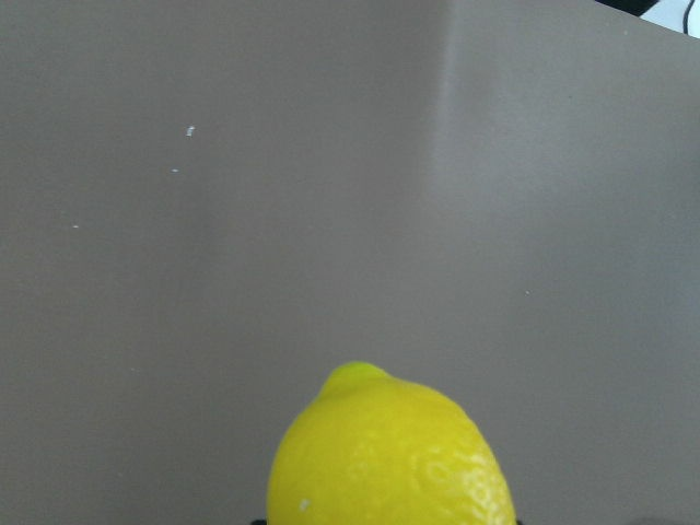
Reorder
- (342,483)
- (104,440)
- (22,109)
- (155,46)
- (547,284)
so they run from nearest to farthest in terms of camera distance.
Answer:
(342,483) < (104,440) < (22,109) < (155,46) < (547,284)

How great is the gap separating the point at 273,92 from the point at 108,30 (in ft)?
0.364

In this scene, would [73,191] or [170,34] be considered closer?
[73,191]

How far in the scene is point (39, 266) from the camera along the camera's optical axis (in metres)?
0.295

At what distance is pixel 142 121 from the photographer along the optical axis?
321mm

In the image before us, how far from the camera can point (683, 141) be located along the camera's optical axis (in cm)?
40.8

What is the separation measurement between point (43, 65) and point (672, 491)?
1.654 ft

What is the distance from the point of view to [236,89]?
33.7 centimetres

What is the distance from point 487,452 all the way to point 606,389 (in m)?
0.286

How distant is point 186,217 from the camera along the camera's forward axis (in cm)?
31.7

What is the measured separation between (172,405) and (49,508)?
0.081m

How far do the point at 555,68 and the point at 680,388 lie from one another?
0.257 m

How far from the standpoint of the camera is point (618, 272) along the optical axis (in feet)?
1.229

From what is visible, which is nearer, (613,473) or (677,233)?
(613,473)

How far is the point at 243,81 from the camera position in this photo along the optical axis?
0.339 metres

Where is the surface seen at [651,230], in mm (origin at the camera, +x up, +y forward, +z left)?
(27, 387, -229)

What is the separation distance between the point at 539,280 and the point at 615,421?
111 millimetres

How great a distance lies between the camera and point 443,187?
357mm

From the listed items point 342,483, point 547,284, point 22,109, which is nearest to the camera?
point 342,483

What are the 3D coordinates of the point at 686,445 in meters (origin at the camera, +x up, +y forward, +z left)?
(-0.129, 0.362, -0.240)

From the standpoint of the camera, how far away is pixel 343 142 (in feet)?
1.137

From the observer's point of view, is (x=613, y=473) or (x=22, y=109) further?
(x=613, y=473)

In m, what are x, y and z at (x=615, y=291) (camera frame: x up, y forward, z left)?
(-0.019, 0.371, -0.193)
